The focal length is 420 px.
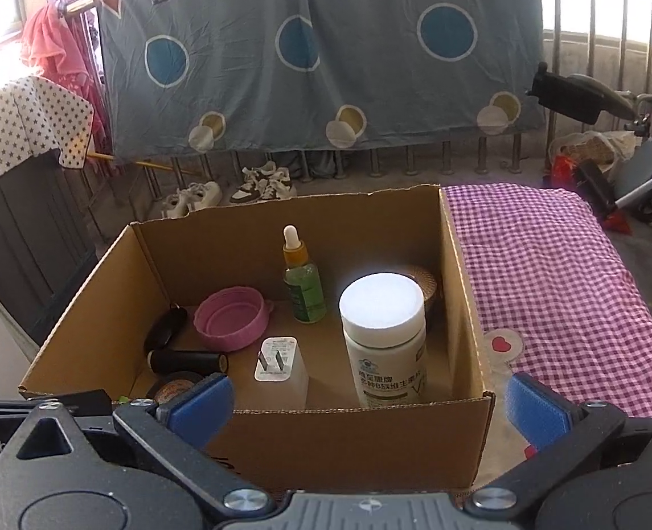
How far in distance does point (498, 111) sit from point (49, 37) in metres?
1.80

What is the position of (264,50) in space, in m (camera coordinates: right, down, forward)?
(-0.231, -0.752, 1.358)

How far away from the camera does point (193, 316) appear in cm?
41.6

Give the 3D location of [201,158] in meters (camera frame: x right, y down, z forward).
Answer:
(-0.523, -0.440, 1.685)

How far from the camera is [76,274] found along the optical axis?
1198mm

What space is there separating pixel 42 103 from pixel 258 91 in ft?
2.51

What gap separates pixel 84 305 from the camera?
1.002 feet

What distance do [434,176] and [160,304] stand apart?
1.33m

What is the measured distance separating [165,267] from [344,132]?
1.23 m

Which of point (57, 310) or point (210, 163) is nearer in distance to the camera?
point (57, 310)

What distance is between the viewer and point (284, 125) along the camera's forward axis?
151.7 cm

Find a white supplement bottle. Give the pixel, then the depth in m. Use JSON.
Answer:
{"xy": [384, 342], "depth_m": 0.231}

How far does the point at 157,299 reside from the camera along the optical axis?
0.41 meters

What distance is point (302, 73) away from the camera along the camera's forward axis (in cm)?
139.1

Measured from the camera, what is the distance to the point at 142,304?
38.8 centimetres

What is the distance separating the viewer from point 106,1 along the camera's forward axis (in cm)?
127.3

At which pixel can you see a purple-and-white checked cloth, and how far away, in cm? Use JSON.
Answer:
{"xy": [562, 286], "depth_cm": 36.6}

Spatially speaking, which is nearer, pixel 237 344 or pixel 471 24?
pixel 237 344

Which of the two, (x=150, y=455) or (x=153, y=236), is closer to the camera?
(x=150, y=455)
